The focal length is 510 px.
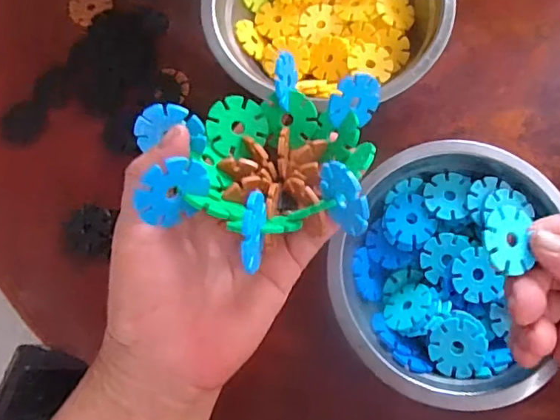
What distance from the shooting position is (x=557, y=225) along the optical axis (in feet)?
0.78

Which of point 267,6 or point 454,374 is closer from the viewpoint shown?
point 454,374

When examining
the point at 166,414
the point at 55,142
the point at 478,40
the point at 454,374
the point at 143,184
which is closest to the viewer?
the point at 143,184

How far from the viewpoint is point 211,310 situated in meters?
0.25

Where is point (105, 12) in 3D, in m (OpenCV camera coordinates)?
(-0.129, -0.152, 0.408)

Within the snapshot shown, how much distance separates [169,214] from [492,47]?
262mm

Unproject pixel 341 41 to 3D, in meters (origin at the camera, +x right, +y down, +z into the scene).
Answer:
(0.044, -0.119, 0.350)

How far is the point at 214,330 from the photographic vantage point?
0.810 feet

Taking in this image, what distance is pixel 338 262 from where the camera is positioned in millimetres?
296

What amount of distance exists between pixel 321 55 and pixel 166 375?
225mm

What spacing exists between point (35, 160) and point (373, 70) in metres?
0.24

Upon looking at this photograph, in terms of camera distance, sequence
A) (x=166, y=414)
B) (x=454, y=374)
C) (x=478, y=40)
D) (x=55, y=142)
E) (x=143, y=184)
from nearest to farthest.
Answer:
(x=143, y=184) → (x=166, y=414) → (x=454, y=374) → (x=478, y=40) → (x=55, y=142)

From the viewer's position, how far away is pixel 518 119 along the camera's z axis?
337mm

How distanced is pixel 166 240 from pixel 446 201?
165 millimetres

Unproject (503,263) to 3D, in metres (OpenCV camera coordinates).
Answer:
(0.104, 0.025, 0.227)

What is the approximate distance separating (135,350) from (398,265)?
0.494 ft

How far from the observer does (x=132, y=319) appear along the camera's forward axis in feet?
0.79

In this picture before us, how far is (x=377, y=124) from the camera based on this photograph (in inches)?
13.64

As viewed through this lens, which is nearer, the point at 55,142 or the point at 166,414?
the point at 166,414

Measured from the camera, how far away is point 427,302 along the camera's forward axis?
0.963ft

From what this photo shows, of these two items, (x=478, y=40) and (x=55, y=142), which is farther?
(x=55, y=142)

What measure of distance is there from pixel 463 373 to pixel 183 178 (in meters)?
0.18

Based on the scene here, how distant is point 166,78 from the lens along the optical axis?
0.39 metres
